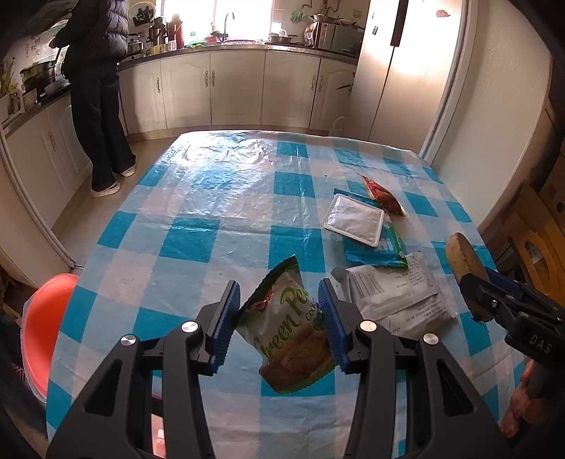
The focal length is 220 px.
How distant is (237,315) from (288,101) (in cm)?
172.0

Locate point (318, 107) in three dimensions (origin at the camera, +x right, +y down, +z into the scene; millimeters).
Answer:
(311, -981, 1509)

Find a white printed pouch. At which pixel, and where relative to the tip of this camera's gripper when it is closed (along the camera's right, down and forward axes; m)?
[395, 294], offset (0.104, 0.023, 0.037)

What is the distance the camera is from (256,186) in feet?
0.927

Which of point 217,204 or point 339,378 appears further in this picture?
point 217,204

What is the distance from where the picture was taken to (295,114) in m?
1.559

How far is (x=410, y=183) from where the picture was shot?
0.352 m

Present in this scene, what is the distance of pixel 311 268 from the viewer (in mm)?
203

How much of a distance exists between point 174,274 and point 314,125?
5.759 ft

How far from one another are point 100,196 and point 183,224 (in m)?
1.361

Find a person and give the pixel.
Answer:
(99,88)

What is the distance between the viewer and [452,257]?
14.0 cm

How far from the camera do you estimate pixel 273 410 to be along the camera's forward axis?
11.4 centimetres

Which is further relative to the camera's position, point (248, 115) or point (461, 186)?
point (248, 115)

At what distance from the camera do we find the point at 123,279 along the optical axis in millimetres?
167

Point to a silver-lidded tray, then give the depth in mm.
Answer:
(355, 219), 223 mm

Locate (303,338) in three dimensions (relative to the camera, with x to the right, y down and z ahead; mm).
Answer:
(12, 53, 98)

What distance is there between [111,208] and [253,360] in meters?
1.322

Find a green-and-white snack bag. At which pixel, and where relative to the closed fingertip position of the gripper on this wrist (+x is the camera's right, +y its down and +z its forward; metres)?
(288, 328), offset (0.005, 0.014, -0.031)

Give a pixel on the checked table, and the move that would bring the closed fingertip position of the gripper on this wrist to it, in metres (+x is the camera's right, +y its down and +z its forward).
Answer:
(198, 215), offset (-0.093, -0.052, 0.105)

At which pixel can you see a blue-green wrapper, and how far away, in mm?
[378, 249], 209 mm

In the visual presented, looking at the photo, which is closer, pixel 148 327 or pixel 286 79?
pixel 148 327

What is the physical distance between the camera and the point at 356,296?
0.164 meters
